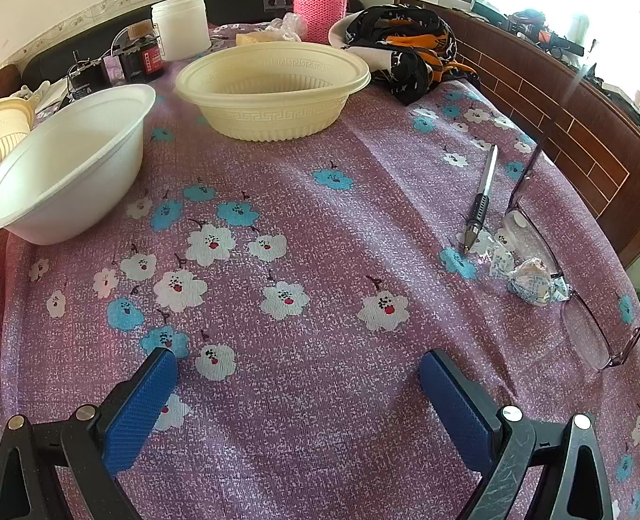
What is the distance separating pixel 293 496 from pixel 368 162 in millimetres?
188

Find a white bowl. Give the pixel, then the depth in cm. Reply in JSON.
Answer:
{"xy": [66, 166], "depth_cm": 15.7}

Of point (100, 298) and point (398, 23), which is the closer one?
point (100, 298)

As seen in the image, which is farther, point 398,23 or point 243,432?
point 398,23

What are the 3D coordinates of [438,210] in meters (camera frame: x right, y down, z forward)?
(0.072, -0.030, 0.166)

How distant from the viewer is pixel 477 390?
0.077m

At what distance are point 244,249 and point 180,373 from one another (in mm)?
67

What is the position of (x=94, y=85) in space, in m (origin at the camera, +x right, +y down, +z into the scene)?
(-0.305, -0.247, 0.258)

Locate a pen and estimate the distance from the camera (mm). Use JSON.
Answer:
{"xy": [482, 197], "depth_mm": 169}

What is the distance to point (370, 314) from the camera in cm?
12.5

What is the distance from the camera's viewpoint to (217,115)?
0.167 metres

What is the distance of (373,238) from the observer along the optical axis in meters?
0.149

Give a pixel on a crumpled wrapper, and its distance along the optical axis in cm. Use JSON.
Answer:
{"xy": [531, 282], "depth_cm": 12.7}

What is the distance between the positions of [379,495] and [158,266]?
144 mm

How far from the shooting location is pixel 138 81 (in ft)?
0.907

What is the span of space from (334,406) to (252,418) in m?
0.032

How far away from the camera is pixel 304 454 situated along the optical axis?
9.1 centimetres

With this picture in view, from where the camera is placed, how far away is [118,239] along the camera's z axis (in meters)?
0.140

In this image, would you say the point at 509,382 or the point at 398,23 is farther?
the point at 398,23

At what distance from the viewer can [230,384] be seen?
4.09 inches
